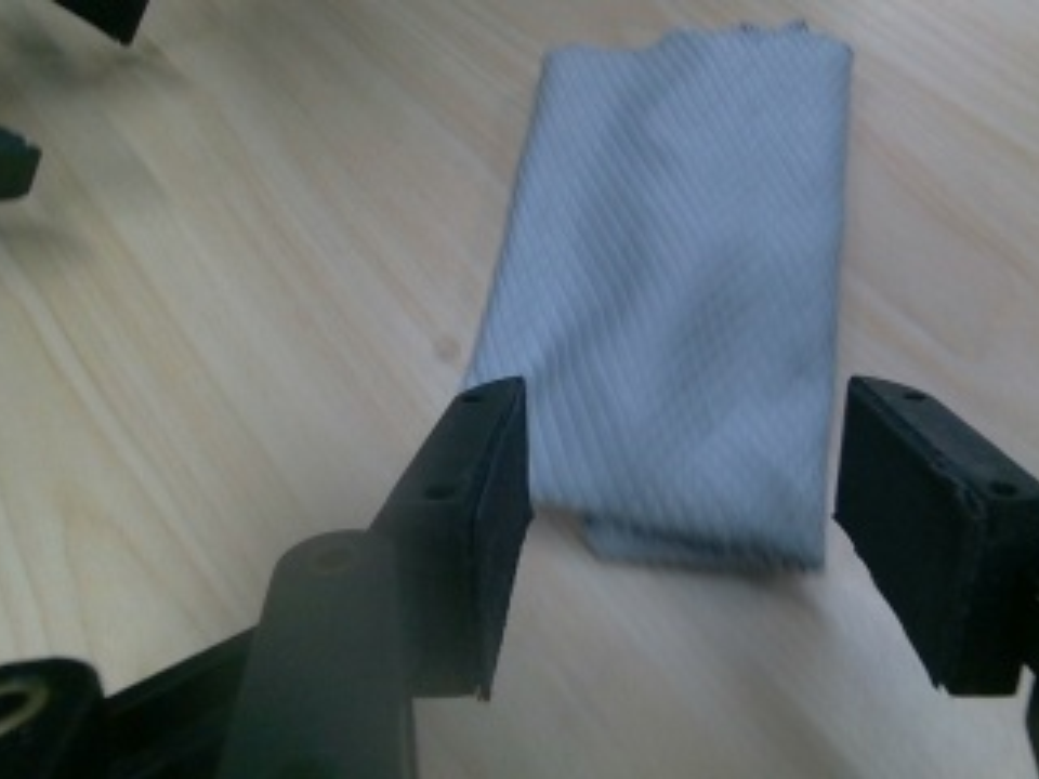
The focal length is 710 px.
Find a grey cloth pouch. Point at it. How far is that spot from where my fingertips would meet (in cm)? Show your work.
Where the fingertips would meet: pixel (678, 430), depth ≈ 11.2 cm
Grey cloth pouch: pixel (660, 322), depth ≈ 14.6 cm
Forward = object depth - fingertip depth = 14.6 - 11.2 = 3.4 cm
Right of the fingertips ≈ -0.1 cm
Down from the fingertips ≈ -2.0 cm
Total distance = √(forward² + right² + down²) = √(3.4² + (-0.1)² + (-2.0)²) = 3.9 cm
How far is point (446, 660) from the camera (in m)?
0.071
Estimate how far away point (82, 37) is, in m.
0.211
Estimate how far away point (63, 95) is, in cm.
20.0
